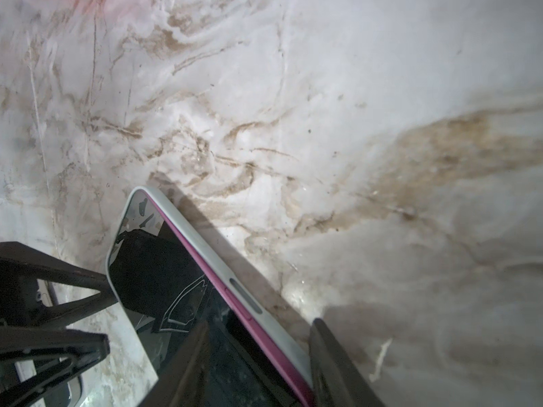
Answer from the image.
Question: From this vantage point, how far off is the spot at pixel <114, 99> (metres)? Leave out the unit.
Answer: 0.173

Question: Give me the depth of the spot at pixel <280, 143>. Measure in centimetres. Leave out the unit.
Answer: 10.6

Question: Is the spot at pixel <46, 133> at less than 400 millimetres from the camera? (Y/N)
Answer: Y

